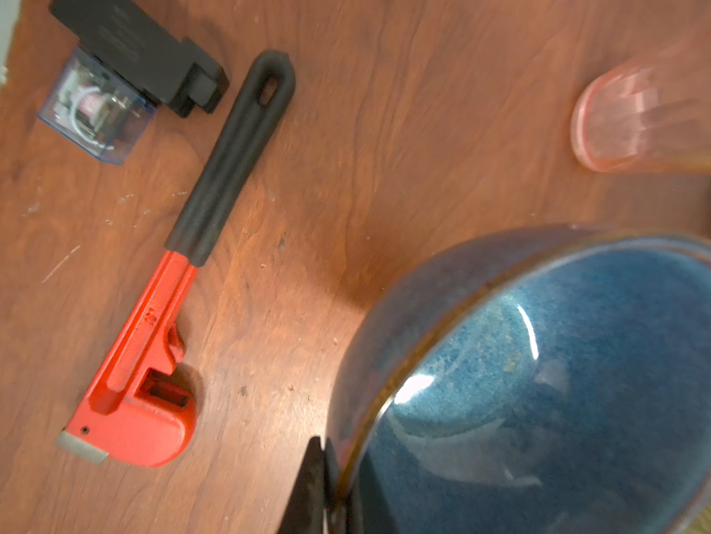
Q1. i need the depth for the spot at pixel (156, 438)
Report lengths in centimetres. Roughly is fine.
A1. Approximately 16 cm.

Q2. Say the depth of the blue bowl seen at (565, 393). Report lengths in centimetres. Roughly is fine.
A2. Approximately 14 cm.

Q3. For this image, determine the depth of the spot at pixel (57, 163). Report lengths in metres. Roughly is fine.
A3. It's roughly 0.14 m from the lens.

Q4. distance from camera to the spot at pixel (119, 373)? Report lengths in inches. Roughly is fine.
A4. About 6 in.

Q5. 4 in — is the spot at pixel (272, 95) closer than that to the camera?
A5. Nope.

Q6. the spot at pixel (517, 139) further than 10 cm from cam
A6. Yep.

